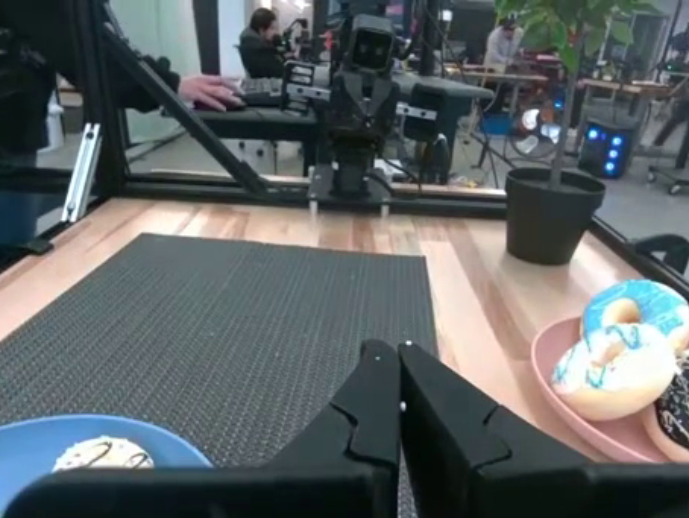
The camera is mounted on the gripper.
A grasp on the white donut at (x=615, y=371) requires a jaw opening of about three inches.
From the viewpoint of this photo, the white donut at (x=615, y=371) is twelve inches away.
